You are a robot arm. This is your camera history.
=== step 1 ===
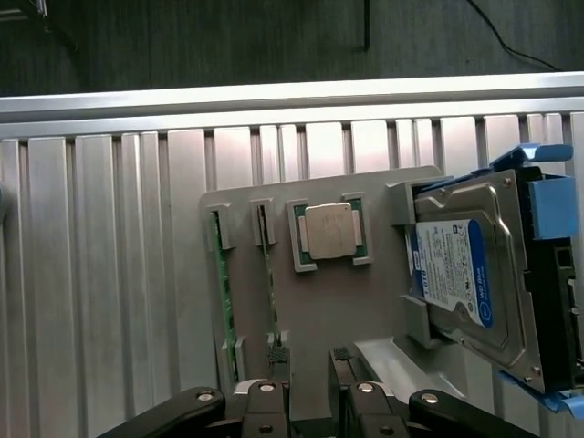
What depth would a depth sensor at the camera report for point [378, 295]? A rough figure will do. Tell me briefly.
It's roughly 12 in from the lens.
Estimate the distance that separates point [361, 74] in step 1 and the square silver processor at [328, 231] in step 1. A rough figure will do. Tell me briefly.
Roughly 41 in.
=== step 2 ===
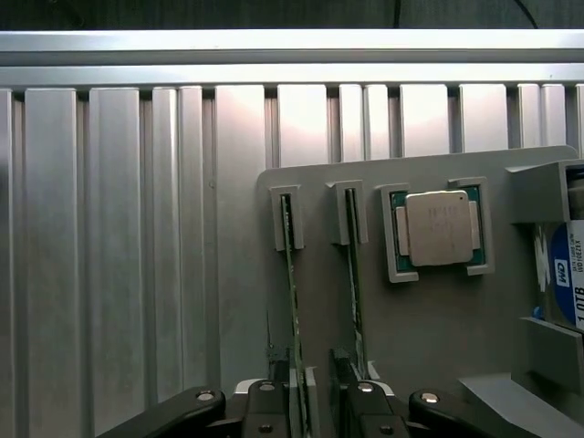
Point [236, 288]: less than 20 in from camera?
yes
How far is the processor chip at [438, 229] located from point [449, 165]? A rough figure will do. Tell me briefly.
~2 in
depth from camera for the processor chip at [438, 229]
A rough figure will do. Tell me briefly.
Maybe 8 in.
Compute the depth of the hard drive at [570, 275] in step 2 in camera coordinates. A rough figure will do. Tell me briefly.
8 in or so.
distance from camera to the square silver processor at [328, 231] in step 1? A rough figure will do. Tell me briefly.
11 in from the camera.
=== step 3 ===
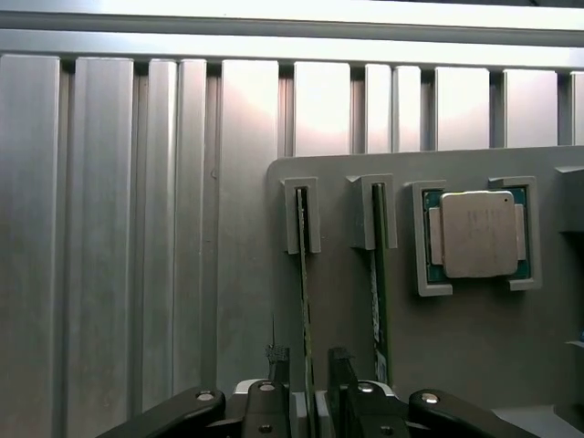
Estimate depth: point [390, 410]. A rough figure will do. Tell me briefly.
About 3 in from the camera.
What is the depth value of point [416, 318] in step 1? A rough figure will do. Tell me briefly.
Its depth is about 11 in.
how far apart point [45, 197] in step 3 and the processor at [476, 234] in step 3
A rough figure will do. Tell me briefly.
It's about 9 in.
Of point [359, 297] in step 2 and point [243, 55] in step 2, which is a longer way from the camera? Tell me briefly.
Probably point [243, 55] in step 2.
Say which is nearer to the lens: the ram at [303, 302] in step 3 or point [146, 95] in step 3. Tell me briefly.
The ram at [303, 302] in step 3 sits closer.
